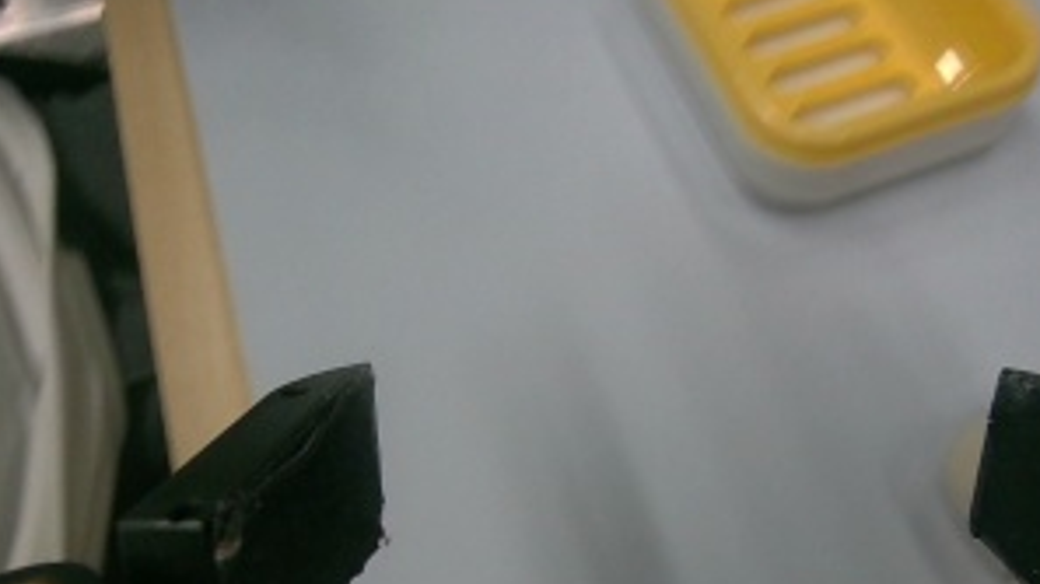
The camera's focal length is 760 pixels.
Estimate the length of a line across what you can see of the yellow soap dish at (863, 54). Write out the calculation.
True size ~ 9.4 cm
Opposite edges: (698, 78), (1034, 78)
Size in the image = 1034 - 698 = 336 px
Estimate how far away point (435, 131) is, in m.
0.26
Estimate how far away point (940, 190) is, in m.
0.24
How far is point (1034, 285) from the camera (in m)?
0.23
